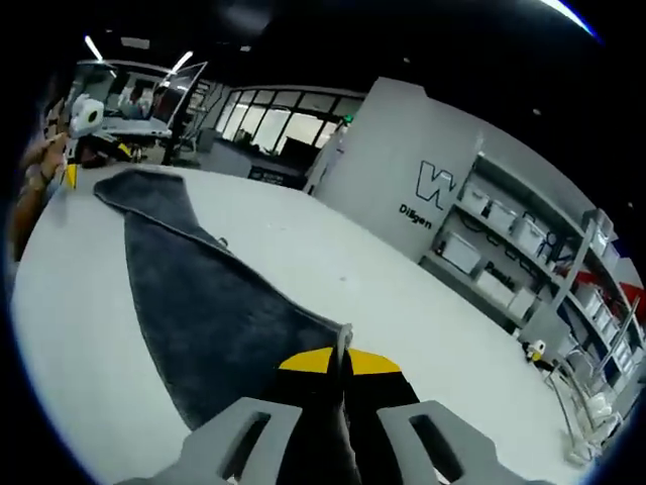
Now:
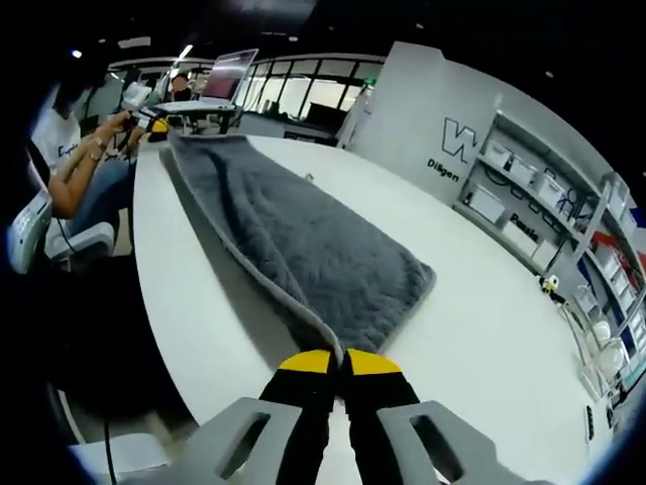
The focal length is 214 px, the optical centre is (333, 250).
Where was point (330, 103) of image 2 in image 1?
[306, 139]
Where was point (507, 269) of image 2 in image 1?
[490, 352]
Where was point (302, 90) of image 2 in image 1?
[280, 123]
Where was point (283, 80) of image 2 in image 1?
[264, 110]
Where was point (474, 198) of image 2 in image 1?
[448, 247]
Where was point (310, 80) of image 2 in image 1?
[290, 113]
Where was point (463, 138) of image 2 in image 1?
[439, 183]
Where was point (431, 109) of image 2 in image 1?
[408, 151]
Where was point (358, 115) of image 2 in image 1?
[331, 154]
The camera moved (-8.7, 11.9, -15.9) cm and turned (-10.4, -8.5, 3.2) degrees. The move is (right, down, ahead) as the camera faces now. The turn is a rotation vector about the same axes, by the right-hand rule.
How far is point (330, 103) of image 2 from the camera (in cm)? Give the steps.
Same point in image 1: (306, 139)
Lens distortion: too large to triangulate
Depth by eye ~ 354.7 cm
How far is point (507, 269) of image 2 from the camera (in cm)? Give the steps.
Same point in image 1: (490, 352)
Lens distortion: too large to triangulate
Depth by eye ~ 56.4 cm
